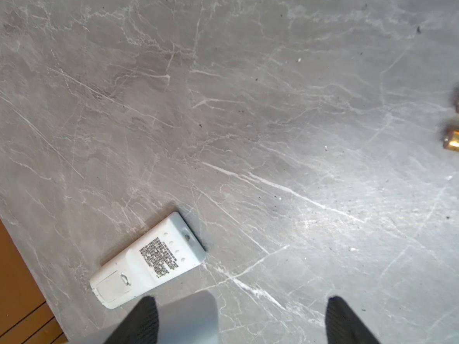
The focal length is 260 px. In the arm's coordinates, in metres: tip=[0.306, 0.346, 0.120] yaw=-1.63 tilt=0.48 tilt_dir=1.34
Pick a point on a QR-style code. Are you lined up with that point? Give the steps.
QR-style code: pixel (157, 254)
Spot straight below the gripper: (311, 188)
Error right in the picture ≈ -0.129 m
Error up in the picture ≈ -0.085 m
Picture right, in the arm's axes = (cos(yaw), sin(yaw)) = (cos(-1.63), sin(-1.63)) = (-0.059, -0.998)
Picture up, in the arm's axes = (-sin(yaw), cos(yaw)) = (0.998, -0.059)
Move = error right × picture right + error up × picture up = -0.129 × (-0.059, -0.998) + (-0.085) × (0.998, -0.059) = (-0.077, 0.134) m
Target = tip + move = (0.306, 0.346) + (-0.077, 0.134) = (0.229, 0.480) m
Distance to move = √((-0.077)² + 0.134²) = 0.155 m
Lined up (within 0.02 m)? 0.155 ≥ 0.02, so no
